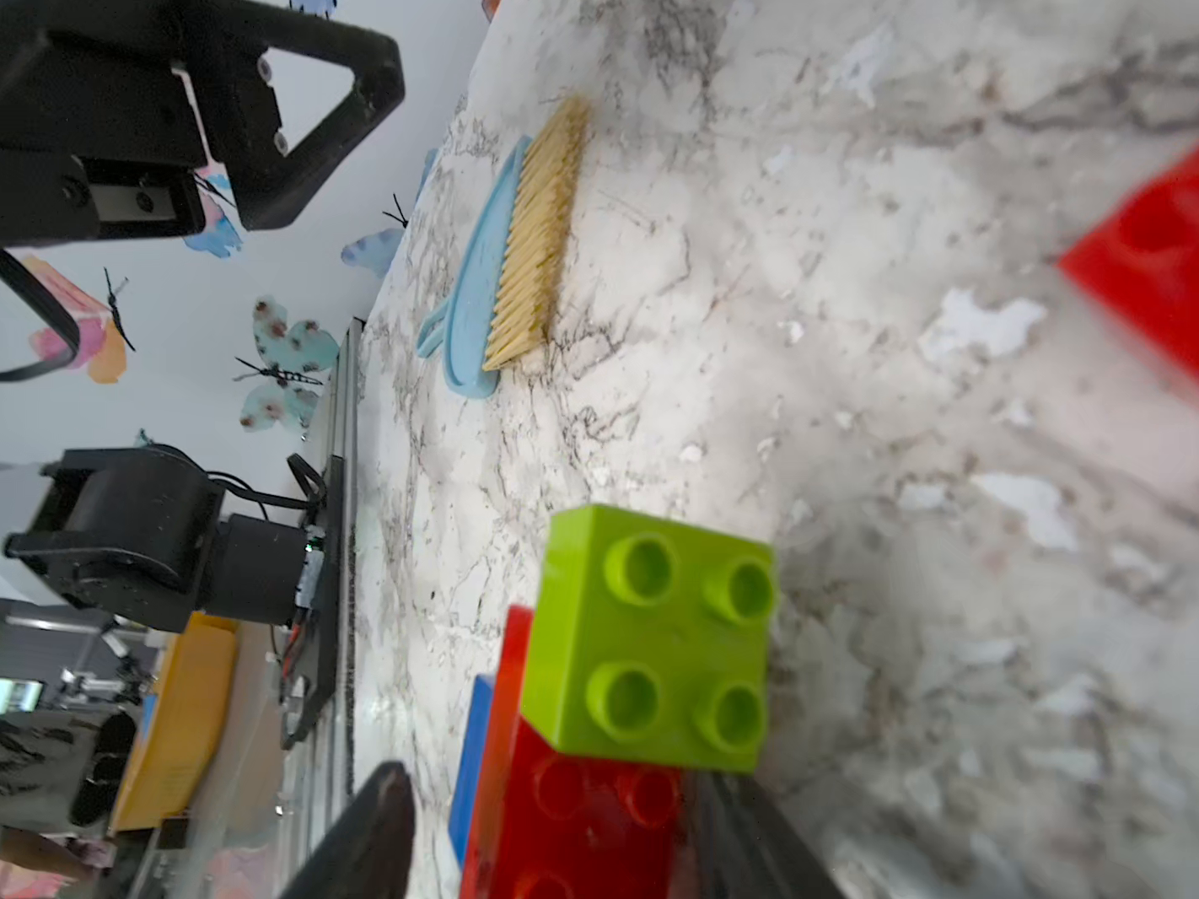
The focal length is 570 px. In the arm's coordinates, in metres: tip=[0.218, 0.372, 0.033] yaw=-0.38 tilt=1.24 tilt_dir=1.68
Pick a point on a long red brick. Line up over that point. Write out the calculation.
Long red brick: pixel (572, 847)
Spot straight below the gripper: (545, 795)
Gap right in the image ≈ 0.007 m
Gap up in the image ≈ -0.007 m
Image right, in the arm's axes = (cos(yaw), sin(yaw)) = (cos(-0.38), sin(-0.38)) = (0.929, -0.371)
Image up, in the arm's axes = (-sin(yaw), cos(yaw)) = (0.371, 0.929)
Move = gap right × image right + gap up × image up = 0.007 × (0.929, -0.371) + (-0.007) × (0.371, 0.929) = (0.004, -0.009) m
New position = tip + move = (0.218, 0.372) + (0.004, -0.009) = (0.222, 0.363) m
Distance to move = √(0.004² + (-0.009)²) = 0.010 m
Already lined up (within 0.02 m)? 0.010 < 0.02, so yes
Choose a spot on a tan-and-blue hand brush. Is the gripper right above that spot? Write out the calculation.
Tan-and-blue hand brush: pixel (516, 250)
Spot straight below the gripper: (545, 795)
Gap right in the image ≈ -0.054 m
Gap up in the image ≈ 0.192 m
Image right, in the arm's axes = (cos(yaw), sin(yaw)) = (cos(-0.38), sin(-0.38)) = (0.929, -0.371)
Image up, in the arm's axes = (-sin(yaw), cos(yaw)) = (0.371, 0.929)
Move = gap right × image right + gap up × image up = -0.054 × (0.929, -0.371) + 0.192 × (0.371, 0.929) = (0.021, 0.198) m
New position = tip + move = (0.218, 0.372) + (0.021, 0.198) = (0.239, 0.570) m
Distance to move = √(0.021² + 0.198²) = 0.199 m
Lined up (within 0.02 m)? 0.199 ≥ 0.02, so no
